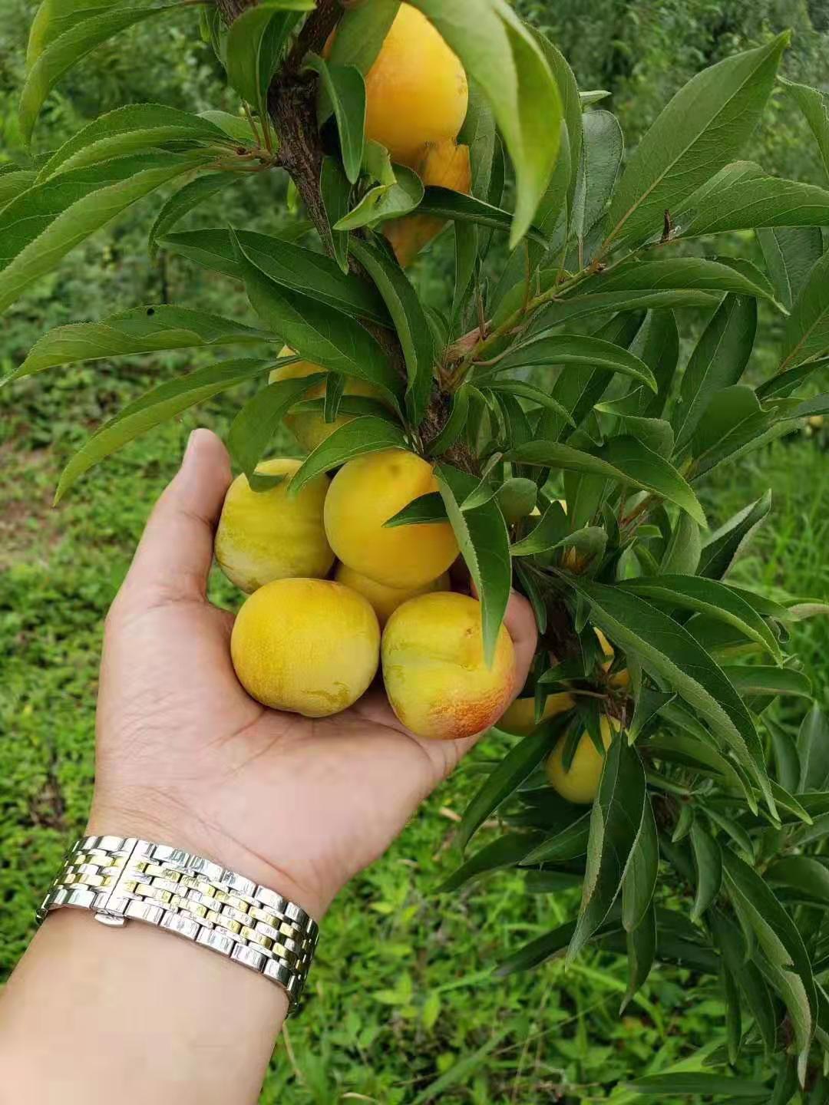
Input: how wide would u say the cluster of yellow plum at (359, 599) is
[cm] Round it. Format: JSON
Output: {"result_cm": 7}
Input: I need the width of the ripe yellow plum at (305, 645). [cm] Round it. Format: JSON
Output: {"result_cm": 4}
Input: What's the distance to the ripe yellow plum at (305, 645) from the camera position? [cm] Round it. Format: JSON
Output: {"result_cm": 38}
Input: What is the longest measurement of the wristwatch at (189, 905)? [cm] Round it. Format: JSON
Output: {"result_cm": 7}
